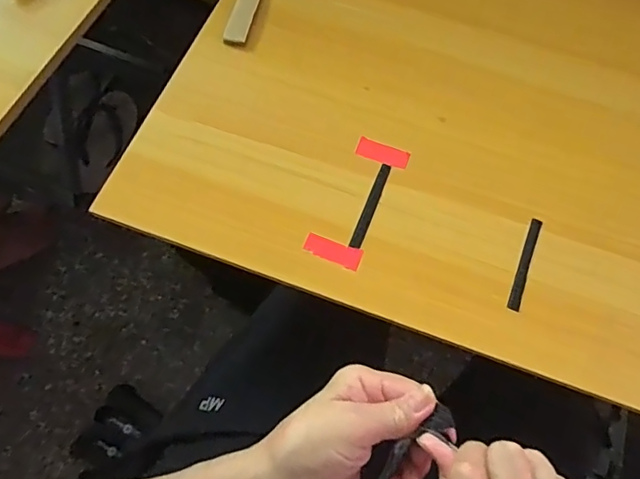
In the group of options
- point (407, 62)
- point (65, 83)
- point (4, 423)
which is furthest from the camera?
point (65, 83)

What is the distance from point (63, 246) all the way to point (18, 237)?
0.091 meters

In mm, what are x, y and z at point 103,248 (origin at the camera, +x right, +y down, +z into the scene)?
(-428, 13, 1046)

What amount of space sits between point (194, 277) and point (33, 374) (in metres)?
0.319

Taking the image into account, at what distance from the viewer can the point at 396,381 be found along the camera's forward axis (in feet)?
1.125

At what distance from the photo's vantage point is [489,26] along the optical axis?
0.520 meters

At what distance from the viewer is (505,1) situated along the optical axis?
519 millimetres

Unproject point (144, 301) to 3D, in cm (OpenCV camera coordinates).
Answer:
(-33.5, 11.4, 101.8)

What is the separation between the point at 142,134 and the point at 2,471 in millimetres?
749

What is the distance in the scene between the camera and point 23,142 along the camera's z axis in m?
1.037

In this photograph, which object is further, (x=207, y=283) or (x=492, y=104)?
(x=207, y=283)

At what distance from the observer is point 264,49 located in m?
0.507

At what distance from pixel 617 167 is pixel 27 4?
2.343 ft

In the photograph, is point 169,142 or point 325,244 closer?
point 325,244

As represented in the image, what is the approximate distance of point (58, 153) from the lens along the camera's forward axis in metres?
1.086

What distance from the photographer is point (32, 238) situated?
1074 millimetres

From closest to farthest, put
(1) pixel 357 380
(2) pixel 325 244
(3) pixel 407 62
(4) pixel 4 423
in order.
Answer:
(1) pixel 357 380, (2) pixel 325 244, (3) pixel 407 62, (4) pixel 4 423

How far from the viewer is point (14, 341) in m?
0.957

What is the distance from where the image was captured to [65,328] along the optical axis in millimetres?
1003

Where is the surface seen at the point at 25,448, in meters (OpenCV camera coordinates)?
(-0.491, 0.345, 0.925)

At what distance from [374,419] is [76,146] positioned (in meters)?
1.013

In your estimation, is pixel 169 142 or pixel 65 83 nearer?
pixel 169 142

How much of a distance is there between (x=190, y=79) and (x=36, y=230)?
0.761 meters
